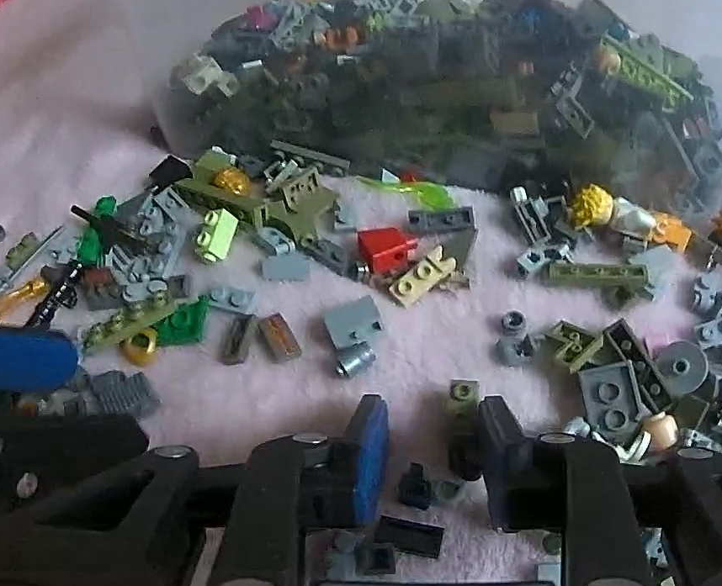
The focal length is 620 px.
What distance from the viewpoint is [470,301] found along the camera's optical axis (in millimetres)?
193

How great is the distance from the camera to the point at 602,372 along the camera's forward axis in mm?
164

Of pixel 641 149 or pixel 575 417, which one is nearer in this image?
pixel 575 417

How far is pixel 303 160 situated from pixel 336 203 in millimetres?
30

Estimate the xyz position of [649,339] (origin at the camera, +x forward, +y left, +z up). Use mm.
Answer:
(174, -86, -15)

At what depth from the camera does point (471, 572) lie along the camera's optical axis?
138mm

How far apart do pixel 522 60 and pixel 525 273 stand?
0.07 meters

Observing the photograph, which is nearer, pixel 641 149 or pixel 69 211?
pixel 641 149

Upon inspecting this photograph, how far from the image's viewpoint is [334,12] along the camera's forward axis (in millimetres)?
188

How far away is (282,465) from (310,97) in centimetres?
16.3

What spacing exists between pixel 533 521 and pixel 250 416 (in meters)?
0.10

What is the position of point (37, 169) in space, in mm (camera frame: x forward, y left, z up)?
(268, 156, 56)

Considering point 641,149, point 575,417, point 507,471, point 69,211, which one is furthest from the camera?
point 69,211

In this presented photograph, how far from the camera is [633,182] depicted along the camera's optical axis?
0.20 meters

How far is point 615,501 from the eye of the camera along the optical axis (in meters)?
0.07

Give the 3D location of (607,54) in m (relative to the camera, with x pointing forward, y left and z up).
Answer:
(0.169, -0.073, 0.072)

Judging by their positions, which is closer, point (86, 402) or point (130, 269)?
point (86, 402)

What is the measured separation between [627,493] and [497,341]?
10.5cm

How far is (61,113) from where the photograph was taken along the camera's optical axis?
11.81 inches

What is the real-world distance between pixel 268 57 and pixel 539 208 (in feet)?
0.36

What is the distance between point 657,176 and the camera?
19.6 centimetres

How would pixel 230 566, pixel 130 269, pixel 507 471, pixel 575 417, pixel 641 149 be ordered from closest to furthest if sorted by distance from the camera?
pixel 230 566 → pixel 507 471 → pixel 575 417 → pixel 641 149 → pixel 130 269

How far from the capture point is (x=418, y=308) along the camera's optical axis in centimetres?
19.4
